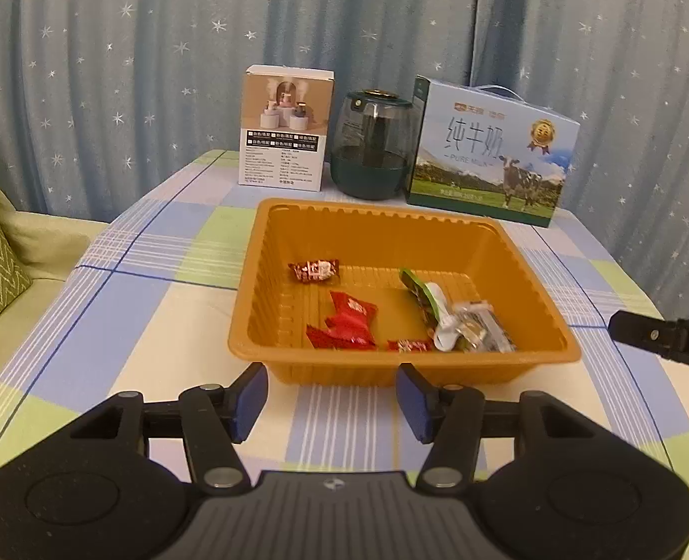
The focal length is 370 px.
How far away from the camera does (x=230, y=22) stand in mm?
607

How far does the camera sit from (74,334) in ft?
0.921

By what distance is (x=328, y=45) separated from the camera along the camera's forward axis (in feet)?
2.147

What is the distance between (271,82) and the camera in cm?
48.9

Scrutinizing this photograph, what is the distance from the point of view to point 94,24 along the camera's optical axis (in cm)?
57.6

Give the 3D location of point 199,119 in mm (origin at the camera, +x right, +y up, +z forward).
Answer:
(-324, 360, 739)

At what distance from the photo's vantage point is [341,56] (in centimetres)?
68.7

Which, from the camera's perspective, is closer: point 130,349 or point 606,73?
point 130,349

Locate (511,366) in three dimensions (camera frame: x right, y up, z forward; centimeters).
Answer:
(13.6, -7.0, 27.7)

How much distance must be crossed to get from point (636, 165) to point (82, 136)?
145.0 cm

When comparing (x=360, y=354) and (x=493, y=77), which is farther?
(x=493, y=77)

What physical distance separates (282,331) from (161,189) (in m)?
0.367

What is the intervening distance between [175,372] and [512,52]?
2.630 feet

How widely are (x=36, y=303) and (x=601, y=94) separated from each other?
57.74 inches

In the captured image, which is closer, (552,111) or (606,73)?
(552,111)

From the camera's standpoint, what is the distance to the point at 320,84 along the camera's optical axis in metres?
0.496

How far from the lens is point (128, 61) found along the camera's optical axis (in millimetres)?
628

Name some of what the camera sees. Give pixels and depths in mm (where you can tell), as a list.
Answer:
- white product box [283,128]: 531 mm
- orange plastic tray [534,283]: 331 mm
- blue milk carton [493,153]: 545 mm
- dark green jar [372,145]: 536 mm
- clear silvery pack [481,333]
- green-white pouch [425,295]: 353 mm
